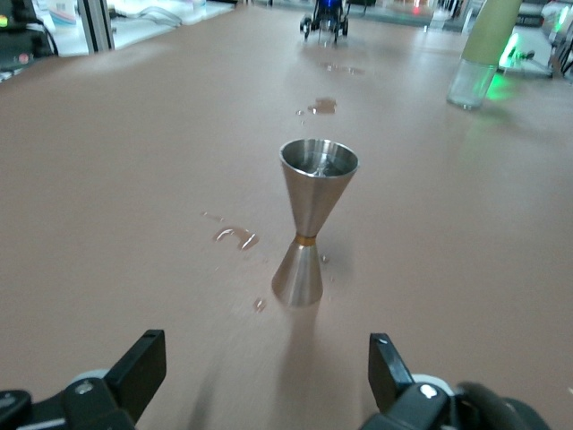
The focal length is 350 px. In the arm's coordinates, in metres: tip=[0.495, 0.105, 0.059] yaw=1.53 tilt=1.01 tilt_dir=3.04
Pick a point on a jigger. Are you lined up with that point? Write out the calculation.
Jigger: pixel (313, 225)
Where the gripper would land, going straight down: (263, 410)
Gap right in the picture ≈ 0.027 m
Gap up in the picture ≈ 0.086 m
Picture right, in the arm's axes = (cos(yaw), sin(yaw)) = (cos(1.53), sin(1.53)) = (0.041, 0.999)
Picture up, in the arm's axes = (-sin(yaw), cos(yaw)) = (-0.999, 0.041)
Move = gap right × picture right + gap up × picture up = 0.027 × (0.041, 0.999) + 0.086 × (-0.999, 0.041) = (-0.085, 0.030) m
Target = tip + move = (0.495, 0.105) + (-0.085, 0.030) = (0.410, 0.135) m
Length of the move = √((-0.085)² + 0.030²) = 0.090 m
Lined up (within 0.02 m)? 0.090 ≥ 0.02, so no
